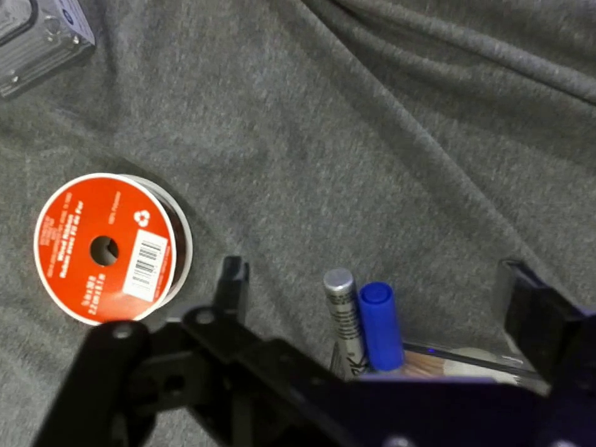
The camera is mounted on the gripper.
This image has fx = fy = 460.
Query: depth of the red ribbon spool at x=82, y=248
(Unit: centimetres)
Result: Somewhere near 30.7 centimetres.
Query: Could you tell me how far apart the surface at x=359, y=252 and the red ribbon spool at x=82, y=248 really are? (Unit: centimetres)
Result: ~18.5 centimetres
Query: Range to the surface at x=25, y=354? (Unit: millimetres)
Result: Roughly 345 millimetres from the viewpoint.
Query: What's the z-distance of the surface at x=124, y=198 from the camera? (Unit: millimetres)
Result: The surface at x=124, y=198 sits about 300 millimetres away.
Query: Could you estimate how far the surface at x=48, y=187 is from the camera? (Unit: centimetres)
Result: Looks like 33.4 centimetres.
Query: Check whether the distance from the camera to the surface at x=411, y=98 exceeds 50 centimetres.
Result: no
